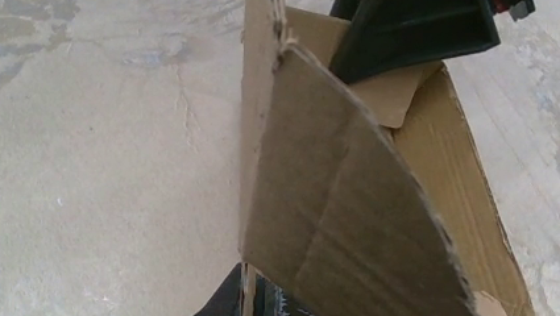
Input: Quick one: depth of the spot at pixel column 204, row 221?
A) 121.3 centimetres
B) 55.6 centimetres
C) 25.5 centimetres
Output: C) 25.5 centimetres
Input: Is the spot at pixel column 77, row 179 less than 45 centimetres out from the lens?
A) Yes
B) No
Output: A) Yes
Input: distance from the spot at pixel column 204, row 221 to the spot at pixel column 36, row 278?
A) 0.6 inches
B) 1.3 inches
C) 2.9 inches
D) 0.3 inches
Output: C) 2.9 inches
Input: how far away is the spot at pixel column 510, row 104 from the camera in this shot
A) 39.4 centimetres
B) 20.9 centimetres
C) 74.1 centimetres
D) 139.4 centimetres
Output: A) 39.4 centimetres
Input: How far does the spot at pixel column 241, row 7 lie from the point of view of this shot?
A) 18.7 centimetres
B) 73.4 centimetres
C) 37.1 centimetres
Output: C) 37.1 centimetres
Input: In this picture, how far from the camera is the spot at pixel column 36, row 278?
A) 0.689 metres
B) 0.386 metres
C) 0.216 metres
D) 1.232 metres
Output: C) 0.216 metres
